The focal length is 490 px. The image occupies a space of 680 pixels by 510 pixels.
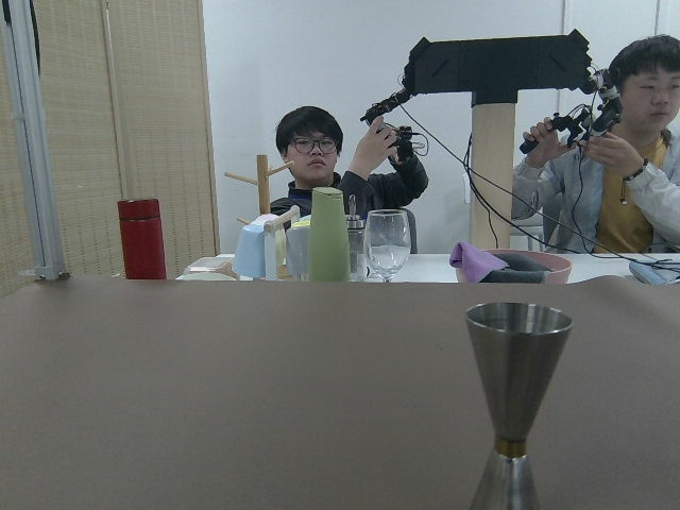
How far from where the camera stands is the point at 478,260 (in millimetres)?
798

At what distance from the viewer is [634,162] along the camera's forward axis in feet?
4.185

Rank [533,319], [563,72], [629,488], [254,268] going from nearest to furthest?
[533,319]
[629,488]
[254,268]
[563,72]

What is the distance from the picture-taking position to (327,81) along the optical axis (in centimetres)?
250.8

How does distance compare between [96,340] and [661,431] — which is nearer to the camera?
[661,431]

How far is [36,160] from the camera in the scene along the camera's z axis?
71.8cm

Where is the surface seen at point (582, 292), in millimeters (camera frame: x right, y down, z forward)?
(316, 45, 645)

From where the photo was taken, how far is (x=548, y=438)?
33.2cm

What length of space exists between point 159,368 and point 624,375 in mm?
408

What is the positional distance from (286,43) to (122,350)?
231.2 centimetres

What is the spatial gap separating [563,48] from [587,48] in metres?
0.054

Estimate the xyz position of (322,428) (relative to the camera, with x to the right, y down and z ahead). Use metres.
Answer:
(-0.013, 0.121, 0.350)

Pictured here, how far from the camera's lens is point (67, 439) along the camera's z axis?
34.5cm

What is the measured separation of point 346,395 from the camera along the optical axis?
1.296 feet

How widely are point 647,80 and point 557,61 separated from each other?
342 mm

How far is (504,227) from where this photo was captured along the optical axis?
125.5cm

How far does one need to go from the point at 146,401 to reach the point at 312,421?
0.462 feet

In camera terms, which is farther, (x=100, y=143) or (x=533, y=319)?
(x=100, y=143)

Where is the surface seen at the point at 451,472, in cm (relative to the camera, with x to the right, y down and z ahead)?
(6.7, 13.0, 30.0)

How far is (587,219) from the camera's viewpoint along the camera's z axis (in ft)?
4.980

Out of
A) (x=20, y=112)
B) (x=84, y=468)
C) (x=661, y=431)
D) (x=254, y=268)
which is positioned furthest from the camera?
(x=254, y=268)

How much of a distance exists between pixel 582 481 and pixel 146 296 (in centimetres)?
57.0
